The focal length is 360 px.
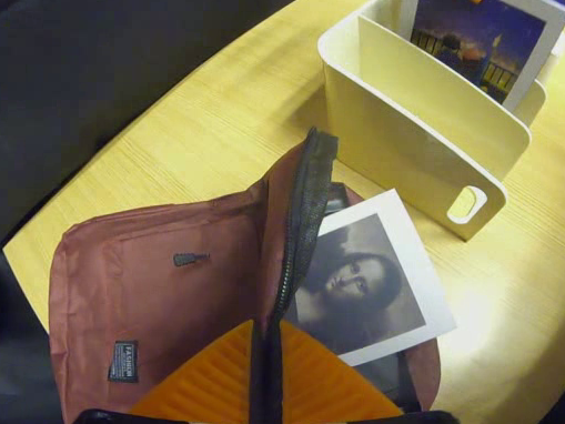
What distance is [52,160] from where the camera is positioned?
1.400 feet

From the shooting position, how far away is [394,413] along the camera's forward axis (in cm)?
8.2

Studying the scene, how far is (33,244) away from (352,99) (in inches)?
20.59

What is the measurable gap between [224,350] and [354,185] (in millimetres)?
364

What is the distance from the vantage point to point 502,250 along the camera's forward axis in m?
0.384

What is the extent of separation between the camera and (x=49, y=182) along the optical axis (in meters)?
0.454

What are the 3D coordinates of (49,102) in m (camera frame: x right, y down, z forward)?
(-0.283, -0.148, 0.346)

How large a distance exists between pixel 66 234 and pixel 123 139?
27.5cm

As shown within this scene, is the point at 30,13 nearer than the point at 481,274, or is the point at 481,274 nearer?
the point at 30,13

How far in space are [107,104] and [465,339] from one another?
22.88 inches

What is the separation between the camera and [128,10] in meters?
0.333

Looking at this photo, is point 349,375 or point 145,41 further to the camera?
point 145,41

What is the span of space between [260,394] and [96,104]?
1.552 ft

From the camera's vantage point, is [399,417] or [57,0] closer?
[399,417]

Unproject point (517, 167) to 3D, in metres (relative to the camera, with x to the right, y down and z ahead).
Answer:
(0.341, -0.065, 0.429)

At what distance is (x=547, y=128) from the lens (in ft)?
1.472

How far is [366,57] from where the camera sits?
0.382 metres

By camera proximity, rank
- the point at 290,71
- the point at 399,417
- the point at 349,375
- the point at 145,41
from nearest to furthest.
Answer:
1. the point at 399,417
2. the point at 349,375
3. the point at 145,41
4. the point at 290,71

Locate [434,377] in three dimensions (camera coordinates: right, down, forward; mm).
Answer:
(133, 164, 257)

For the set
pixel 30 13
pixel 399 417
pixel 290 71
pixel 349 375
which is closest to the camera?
pixel 399 417

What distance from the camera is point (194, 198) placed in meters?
0.476

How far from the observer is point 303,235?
0.161 metres

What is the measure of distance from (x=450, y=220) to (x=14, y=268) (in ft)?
2.116
